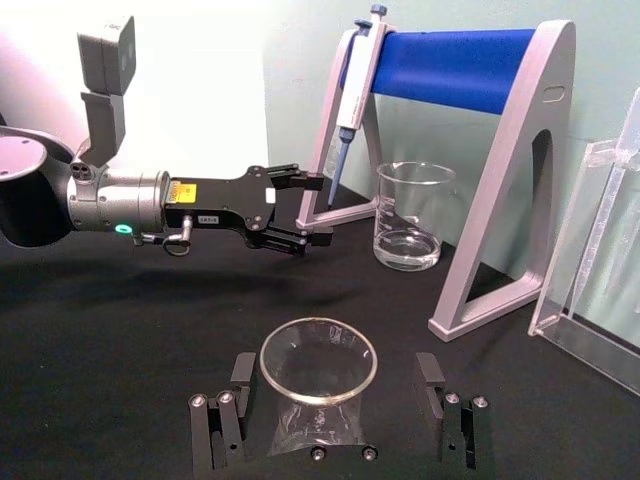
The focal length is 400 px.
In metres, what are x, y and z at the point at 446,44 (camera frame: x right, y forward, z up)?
(0.125, 0.380, 0.190)

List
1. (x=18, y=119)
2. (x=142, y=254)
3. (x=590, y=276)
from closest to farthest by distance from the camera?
(x=590, y=276) → (x=142, y=254) → (x=18, y=119)

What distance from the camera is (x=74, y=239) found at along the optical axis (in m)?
0.567

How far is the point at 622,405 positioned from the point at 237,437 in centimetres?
33.0

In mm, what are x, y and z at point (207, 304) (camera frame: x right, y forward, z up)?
(-119, 425, -69)

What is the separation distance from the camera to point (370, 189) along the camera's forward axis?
2.311 feet

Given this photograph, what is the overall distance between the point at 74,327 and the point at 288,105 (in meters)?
0.693

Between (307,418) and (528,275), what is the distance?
1.273 feet

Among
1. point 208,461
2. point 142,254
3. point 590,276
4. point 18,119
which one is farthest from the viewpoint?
point 18,119

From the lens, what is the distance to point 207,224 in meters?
0.354

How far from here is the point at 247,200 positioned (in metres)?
0.356

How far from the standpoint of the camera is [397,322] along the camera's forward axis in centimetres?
39.9

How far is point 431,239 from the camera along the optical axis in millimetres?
482

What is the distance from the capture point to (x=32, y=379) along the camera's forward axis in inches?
13.02

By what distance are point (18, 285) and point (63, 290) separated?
6.2 cm

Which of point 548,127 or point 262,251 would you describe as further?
point 262,251

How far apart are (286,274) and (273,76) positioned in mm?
659

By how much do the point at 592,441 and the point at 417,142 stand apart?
1.369ft

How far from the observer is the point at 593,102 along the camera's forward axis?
36.1 centimetres

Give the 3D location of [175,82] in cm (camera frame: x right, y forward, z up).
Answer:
(-33.7, 92.9, 37.5)

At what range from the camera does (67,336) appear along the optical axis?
38.0cm

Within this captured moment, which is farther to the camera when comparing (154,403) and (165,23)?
(165,23)

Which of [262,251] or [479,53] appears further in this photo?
[262,251]
